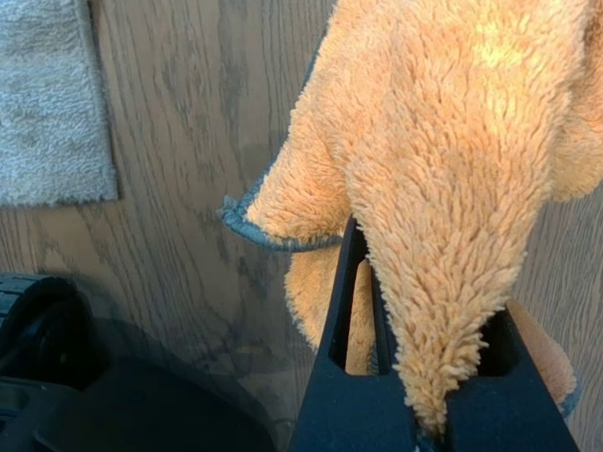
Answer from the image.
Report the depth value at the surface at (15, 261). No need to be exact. about 21 inches
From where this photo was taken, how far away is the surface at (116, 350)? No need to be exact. about 22 inches
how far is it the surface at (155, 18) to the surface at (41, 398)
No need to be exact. about 12 inches
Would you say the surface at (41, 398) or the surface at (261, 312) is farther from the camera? the surface at (261, 312)
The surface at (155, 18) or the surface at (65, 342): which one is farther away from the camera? the surface at (65, 342)
